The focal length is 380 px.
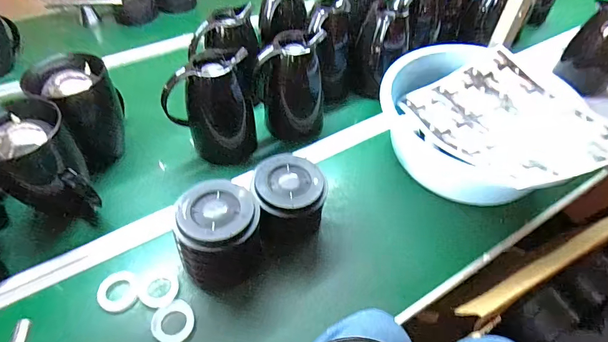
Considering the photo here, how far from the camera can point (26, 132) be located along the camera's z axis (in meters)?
0.585

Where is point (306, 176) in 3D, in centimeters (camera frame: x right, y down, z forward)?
(0.4, 1.0, 61.7)

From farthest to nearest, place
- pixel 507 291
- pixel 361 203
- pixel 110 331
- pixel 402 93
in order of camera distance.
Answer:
pixel 402 93, pixel 361 203, pixel 507 291, pixel 110 331

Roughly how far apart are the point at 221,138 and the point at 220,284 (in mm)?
284

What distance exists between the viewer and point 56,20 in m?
1.056

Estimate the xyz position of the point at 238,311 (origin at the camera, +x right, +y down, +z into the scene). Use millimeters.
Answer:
(-100, 213, 570)

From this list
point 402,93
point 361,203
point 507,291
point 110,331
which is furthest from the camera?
point 402,93

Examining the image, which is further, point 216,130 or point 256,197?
point 216,130

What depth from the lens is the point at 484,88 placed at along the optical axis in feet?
2.550

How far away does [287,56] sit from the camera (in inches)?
27.52

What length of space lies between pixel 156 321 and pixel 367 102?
0.609 m

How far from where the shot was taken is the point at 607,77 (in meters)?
0.909

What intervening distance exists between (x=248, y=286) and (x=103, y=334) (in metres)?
0.212

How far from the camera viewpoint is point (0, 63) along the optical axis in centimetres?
91.3

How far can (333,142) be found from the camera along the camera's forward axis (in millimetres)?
773

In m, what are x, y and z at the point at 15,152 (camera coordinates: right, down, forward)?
(-0.429, -0.027, 0.557)

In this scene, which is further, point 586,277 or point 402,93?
point 402,93

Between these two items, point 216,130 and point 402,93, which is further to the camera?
point 402,93

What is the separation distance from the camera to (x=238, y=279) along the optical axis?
1.928ft

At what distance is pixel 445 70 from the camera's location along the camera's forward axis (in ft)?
2.680

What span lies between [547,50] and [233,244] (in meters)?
1.035

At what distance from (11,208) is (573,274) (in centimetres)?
94.3

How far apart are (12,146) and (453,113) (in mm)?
757
